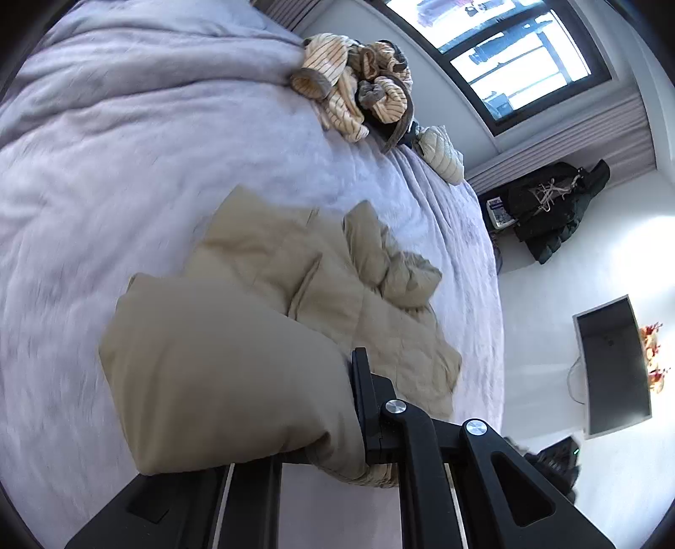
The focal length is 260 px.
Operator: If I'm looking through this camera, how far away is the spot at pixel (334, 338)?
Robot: Approx. 34.0 cm.
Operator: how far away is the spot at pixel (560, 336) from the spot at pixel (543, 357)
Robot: Approx. 18.7 cm.
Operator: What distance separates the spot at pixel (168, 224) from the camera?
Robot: Approx. 27.7 cm.
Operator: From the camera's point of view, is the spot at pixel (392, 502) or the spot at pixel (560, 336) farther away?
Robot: The spot at pixel (560, 336).
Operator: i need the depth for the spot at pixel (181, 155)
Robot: Approx. 30.9 cm.
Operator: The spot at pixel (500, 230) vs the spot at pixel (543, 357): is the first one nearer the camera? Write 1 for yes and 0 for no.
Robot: 0
